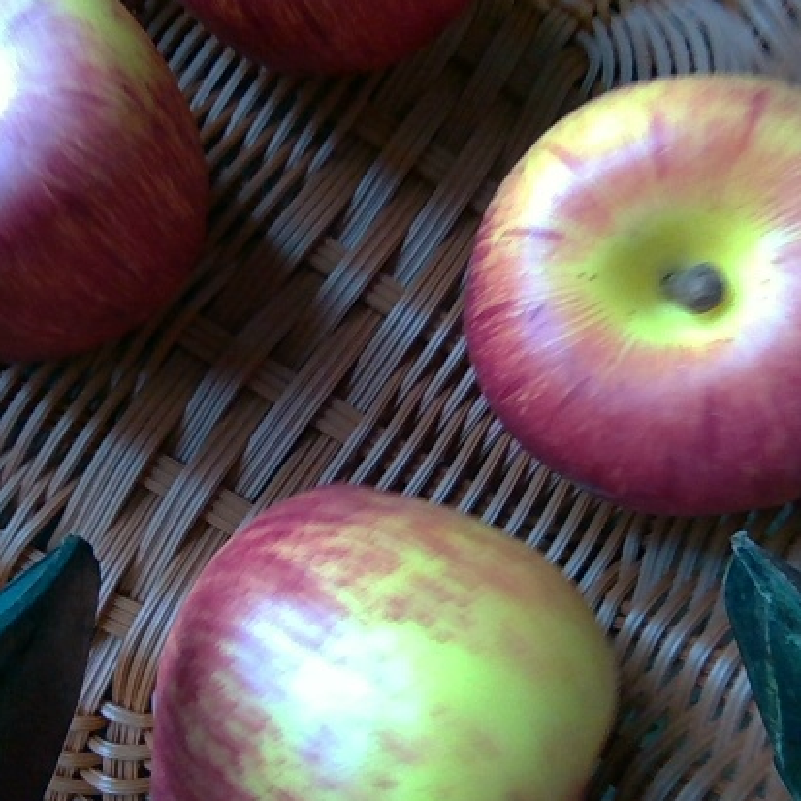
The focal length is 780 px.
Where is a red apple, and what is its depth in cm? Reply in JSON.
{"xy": [708, 295], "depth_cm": 10.9}
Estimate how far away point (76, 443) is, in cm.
16.6
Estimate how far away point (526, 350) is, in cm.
11.8
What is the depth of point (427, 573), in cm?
10.0
